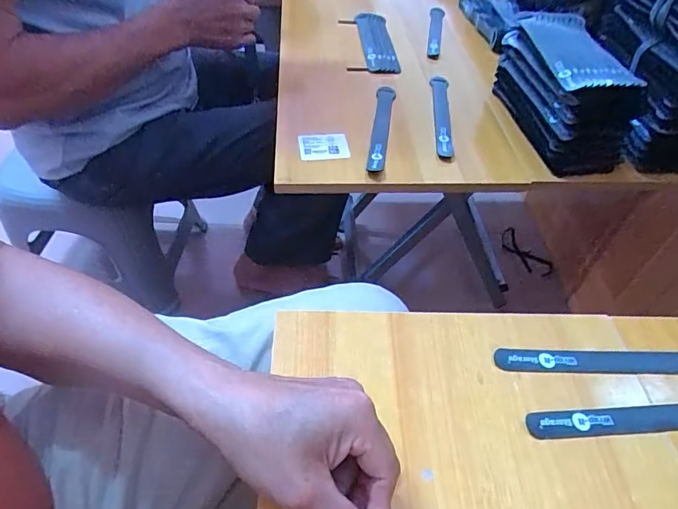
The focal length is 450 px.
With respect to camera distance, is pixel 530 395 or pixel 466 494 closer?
pixel 466 494

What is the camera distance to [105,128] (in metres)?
0.610

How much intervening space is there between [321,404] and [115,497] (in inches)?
8.47

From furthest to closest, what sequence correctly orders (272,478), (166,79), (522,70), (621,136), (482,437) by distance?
(166,79), (522,70), (621,136), (482,437), (272,478)

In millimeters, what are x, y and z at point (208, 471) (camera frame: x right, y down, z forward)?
(-112, 186, 381)

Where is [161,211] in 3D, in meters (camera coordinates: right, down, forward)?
(-0.451, -0.108, 1.135)

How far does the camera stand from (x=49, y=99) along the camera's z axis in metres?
0.563

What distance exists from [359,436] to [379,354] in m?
0.115

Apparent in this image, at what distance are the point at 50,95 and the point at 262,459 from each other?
1.788 feet

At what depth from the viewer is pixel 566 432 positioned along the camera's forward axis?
329mm

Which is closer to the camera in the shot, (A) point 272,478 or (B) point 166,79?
(A) point 272,478

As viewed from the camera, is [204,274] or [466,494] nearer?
[466,494]

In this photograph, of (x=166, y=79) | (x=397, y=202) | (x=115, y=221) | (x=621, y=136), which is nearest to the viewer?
(x=621, y=136)

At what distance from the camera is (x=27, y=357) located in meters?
0.301

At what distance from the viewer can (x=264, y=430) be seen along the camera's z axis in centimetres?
24.9

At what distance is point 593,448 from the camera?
0.320m

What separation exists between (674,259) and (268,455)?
77.6 cm

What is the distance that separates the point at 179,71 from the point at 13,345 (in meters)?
0.492

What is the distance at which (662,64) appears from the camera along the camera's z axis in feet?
1.684

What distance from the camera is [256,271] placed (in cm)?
96.4

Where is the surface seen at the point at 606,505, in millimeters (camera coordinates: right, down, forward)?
(177, 165, 292)

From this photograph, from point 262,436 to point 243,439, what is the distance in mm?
11

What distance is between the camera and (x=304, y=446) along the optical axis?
247 millimetres
